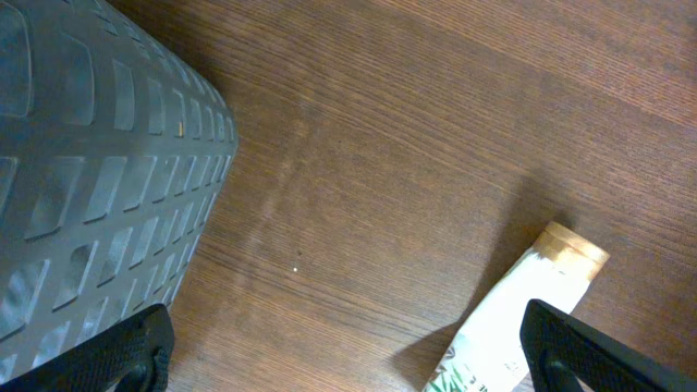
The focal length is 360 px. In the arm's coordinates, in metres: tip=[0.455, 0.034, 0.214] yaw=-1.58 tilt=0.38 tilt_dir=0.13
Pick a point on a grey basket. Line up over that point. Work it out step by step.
Grey basket: pixel (120, 136)
Spot straight below the gripper: (362, 215)
Gap right in the picture ≈ -0.084 m
Gap up in the picture ≈ 0.052 m
Picture right, in the arm's axes = (cos(yaw), sin(yaw)) = (cos(-1.58), sin(-1.58)) = (-0.009, -1.000)
Picture up, in the arm's axes = (-sin(yaw), cos(yaw)) = (1.000, -0.009)
Move = gap right × picture right + gap up × picture up = -0.084 × (-0.009, -1.000) + 0.052 × (1.000, -0.009) = (0.053, 0.084) m
New position = tip + move = (0.455, 0.034) + (0.053, 0.084) = (0.508, 0.118) m
Length of the move = √(0.053² + 0.084²) = 0.099 m
Lined up before moving (within 0.02 m)? 0.099 ≥ 0.02, so no
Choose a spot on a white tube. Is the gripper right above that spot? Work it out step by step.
White tube: pixel (482, 365)
Spot straight below the gripper: (362, 215)
Gap right in the picture ≈ 0.102 m
Gap up in the picture ≈ -0.119 m
Picture right, in the arm's axes = (cos(yaw), sin(yaw)) = (cos(-1.58), sin(-1.58)) = (-0.009, -1.000)
Picture up, in the arm's axes = (-sin(yaw), cos(yaw)) = (1.000, -0.009)
Move = gap right × picture right + gap up × picture up = 0.102 × (-0.009, -1.000) + (-0.119) × (1.000, -0.009) = (-0.120, -0.101) m
New position = tip + move = (0.455, 0.034) + (-0.120, -0.101) = (0.335, -0.067) m
Length of the move = √((-0.120)² + (-0.101)²) = 0.157 m
Lined up (within 0.02 m)? 0.157 ≥ 0.02, so no
